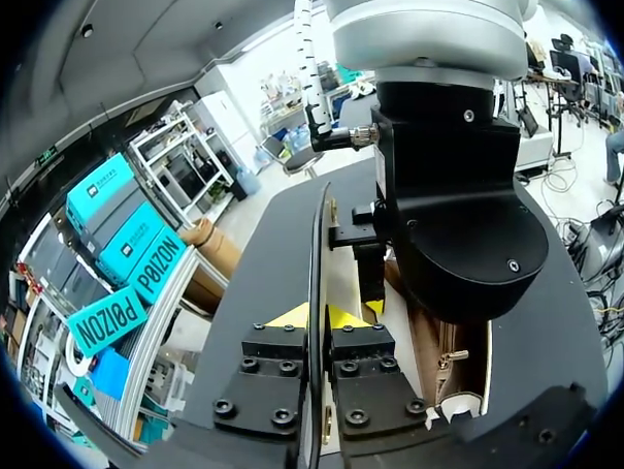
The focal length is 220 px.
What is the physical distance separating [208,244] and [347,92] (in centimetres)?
421.9

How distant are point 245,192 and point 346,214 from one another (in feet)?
10.746

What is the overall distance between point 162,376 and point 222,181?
3.314 meters

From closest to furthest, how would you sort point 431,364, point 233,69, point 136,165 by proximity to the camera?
1. point 431,364
2. point 136,165
3. point 233,69

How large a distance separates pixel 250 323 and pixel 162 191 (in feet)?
8.673

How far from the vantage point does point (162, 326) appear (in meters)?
0.651

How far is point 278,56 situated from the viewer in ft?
12.204

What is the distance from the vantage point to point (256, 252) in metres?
0.558

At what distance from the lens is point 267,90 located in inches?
170.53

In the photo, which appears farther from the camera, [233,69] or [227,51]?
[233,69]

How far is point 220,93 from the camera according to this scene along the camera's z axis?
3.663 meters

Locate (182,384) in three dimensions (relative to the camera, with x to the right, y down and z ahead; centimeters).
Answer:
(-68.1, 78.5, 78.2)

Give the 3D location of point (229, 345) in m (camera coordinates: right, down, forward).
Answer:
(-0.161, 0.216, 0.363)

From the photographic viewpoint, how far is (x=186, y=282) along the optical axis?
2.710ft

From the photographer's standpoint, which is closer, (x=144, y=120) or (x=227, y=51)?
(x=144, y=120)

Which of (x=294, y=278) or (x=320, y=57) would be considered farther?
(x=320, y=57)

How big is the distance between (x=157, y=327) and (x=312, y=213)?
28.85 inches

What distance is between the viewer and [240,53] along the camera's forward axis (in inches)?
144.01

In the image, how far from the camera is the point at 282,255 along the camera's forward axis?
49.3 cm

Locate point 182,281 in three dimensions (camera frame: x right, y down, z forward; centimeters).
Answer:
(-56.3, 20.6, 81.0)

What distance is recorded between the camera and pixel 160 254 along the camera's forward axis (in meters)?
0.787

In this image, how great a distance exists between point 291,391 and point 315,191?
0.614 m

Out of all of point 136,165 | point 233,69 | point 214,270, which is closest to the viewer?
point 214,270
